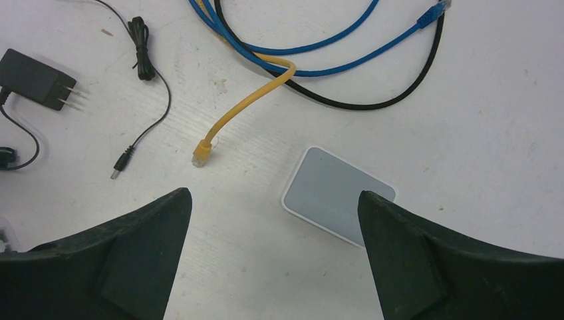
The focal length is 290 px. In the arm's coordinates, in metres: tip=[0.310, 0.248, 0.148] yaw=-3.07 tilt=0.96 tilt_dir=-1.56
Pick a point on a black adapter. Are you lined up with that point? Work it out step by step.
Black adapter: at (34, 80)
Going straight down, the gripper lands at: (262, 190)
Gap right in the image ≈ -0.205 m
Gap up in the image ≈ 0.097 m
Image right, in the arm's axes = (cos(yaw), sin(yaw)) = (cos(-3.07), sin(-3.07)) = (-0.997, -0.072)
Image up, in the arm's axes = (-sin(yaw), cos(yaw)) = (0.072, -0.997)
Move = gap right × image right + gap up × image up = -0.205 × (-0.997, -0.072) + 0.097 × (0.072, -0.997) = (0.211, -0.082) m
Goal = tip + move = (0.310, 0.248) + (0.211, -0.082) = (0.521, 0.166) m
Distance to move = √(0.211² + (-0.082)²) = 0.226 m
Lined up (within 0.02 m)? 0.226 ≥ 0.02, so no
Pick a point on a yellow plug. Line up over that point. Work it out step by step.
Yellow plug: at (202, 150)
Going straight down, the gripper lands at: (262, 190)
Gap right in the image ≈ -0.054 m
Gap up in the image ≈ 0.035 m
Image right, in the arm's axes = (cos(yaw), sin(yaw)) = (cos(-3.07), sin(-3.07)) = (-0.997, -0.072)
Image up, in the arm's axes = (-sin(yaw), cos(yaw)) = (0.072, -0.997)
Move = gap right × image right + gap up × image up = -0.054 × (-0.997, -0.072) + 0.035 × (0.072, -0.997) = (0.056, -0.031) m
Goal = tip + move = (0.310, 0.248) + (0.056, -0.031) = (0.366, 0.217) m
Distance to move = √(0.056² + (-0.031)²) = 0.064 m
Lined up before the move (within 0.02 m)? 0.064 ≥ 0.02, so no
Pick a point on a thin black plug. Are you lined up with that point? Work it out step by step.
Thin black plug: at (124, 159)
Going straight down, the gripper lands at: (262, 190)
Gap right in the image ≈ -0.132 m
Gap up in the image ≈ 0.029 m
Image right, in the arm's axes = (cos(yaw), sin(yaw)) = (cos(-3.07), sin(-3.07)) = (-0.997, -0.072)
Image up, in the arm's axes = (-sin(yaw), cos(yaw)) = (0.072, -0.997)
Move = gap right × image right + gap up × image up = -0.132 × (-0.997, -0.072) + 0.029 × (0.072, -0.997) = (0.134, -0.019) m
Goal = tip + move = (0.310, 0.248) + (0.134, -0.019) = (0.444, 0.229) m
Distance to move = √(0.134² + (-0.019)²) = 0.135 m
Lined up (within 0.02 m)? 0.135 ≥ 0.02, so no
